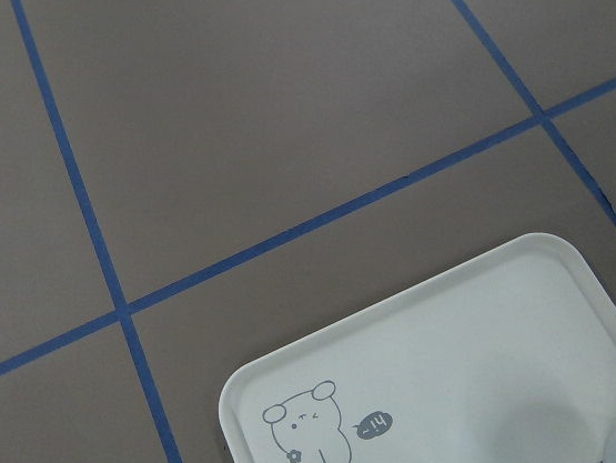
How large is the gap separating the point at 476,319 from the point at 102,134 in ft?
1.206

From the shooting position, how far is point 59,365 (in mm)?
413

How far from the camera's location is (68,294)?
0.431m

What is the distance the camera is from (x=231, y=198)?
452 millimetres

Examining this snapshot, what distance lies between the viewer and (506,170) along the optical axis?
448 mm

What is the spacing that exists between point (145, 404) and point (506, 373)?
278 mm

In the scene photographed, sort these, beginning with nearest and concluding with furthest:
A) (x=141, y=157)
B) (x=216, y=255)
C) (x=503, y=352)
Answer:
(x=503, y=352)
(x=216, y=255)
(x=141, y=157)

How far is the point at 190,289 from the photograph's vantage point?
0.428 metres

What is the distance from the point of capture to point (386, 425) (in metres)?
0.387

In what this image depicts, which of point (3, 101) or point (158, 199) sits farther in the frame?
point (3, 101)

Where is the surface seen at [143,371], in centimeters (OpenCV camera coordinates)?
(-13.1, 11.2, 40.9)

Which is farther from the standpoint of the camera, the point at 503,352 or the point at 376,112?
the point at 376,112

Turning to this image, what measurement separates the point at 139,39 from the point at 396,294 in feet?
1.160

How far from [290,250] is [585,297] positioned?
0.236 m

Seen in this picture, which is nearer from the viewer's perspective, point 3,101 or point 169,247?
point 169,247

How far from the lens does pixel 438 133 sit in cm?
46.2

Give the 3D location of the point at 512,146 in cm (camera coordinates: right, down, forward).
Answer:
(17.8, -7.5, 45.5)

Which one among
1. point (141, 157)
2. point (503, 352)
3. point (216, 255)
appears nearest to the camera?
point (503, 352)

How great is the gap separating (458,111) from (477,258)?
13.9cm

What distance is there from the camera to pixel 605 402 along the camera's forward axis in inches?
15.15

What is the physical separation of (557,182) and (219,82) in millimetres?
316

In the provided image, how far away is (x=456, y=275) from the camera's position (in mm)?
419

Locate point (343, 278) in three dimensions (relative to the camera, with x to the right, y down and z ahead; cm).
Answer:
(2.9, 3.8, 42.5)
